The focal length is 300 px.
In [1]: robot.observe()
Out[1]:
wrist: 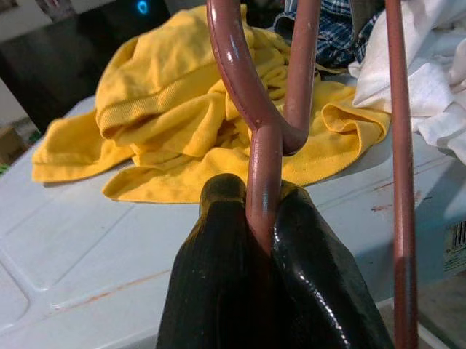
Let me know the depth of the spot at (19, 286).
around 18.5 cm

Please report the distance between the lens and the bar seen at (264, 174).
around 7.2 cm

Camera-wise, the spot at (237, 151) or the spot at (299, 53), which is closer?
the spot at (299, 53)

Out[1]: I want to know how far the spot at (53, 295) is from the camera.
around 16.9 cm

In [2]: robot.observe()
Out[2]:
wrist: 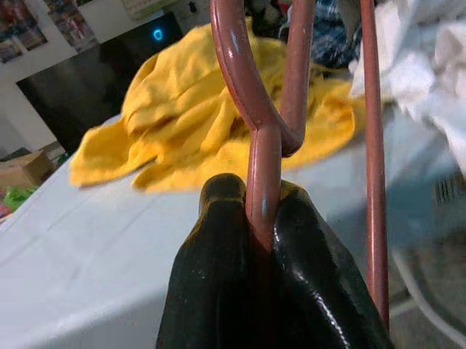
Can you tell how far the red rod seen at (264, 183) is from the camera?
around 6.8 cm

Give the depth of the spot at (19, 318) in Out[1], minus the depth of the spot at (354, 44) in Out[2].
-13.3 cm

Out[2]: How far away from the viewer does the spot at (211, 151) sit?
around 26.9 cm

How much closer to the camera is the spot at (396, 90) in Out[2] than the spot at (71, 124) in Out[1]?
9.4 cm

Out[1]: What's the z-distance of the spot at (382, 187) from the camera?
around 16.4 cm

